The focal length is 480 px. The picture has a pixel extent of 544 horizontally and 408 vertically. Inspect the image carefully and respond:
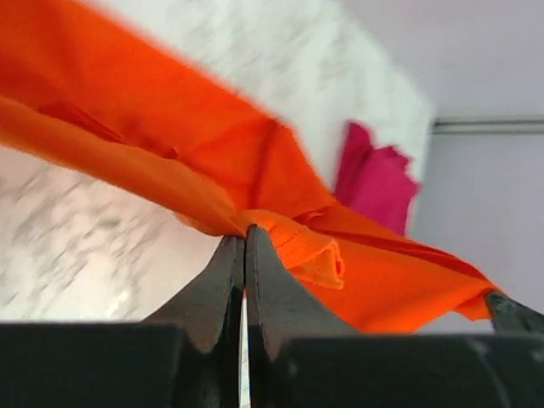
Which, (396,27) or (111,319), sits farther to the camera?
(396,27)

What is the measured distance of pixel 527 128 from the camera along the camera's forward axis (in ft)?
2.983

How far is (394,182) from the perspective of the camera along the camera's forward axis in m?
0.787

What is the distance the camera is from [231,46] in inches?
21.38

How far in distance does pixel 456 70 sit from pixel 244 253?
792 millimetres

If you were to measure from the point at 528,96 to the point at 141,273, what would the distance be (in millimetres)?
722

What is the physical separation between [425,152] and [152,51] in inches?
26.05

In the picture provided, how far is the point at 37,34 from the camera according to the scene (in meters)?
0.350

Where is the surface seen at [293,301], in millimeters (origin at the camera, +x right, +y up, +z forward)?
(4, -18, 90)

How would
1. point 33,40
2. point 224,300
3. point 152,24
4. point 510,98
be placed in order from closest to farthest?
point 224,300
point 33,40
point 152,24
point 510,98

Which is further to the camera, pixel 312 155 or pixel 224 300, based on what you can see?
pixel 312 155

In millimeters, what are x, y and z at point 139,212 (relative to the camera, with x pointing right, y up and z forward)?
(-133, -8, 472)

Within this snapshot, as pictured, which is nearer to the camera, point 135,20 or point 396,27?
point 135,20

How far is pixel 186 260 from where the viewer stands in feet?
1.718

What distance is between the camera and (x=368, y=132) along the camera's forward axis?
71.1 cm

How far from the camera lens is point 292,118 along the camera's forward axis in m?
0.637

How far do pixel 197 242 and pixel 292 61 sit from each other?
0.273 meters

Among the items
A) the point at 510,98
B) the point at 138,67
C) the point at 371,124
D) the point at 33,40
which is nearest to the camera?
the point at 33,40

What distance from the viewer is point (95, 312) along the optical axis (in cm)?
44.7

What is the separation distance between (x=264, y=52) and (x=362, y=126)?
205 millimetres

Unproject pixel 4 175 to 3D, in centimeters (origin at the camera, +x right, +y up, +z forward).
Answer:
(-21.6, 2.2, 37.2)

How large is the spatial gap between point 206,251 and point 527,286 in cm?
60.5

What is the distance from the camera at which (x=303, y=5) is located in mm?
633
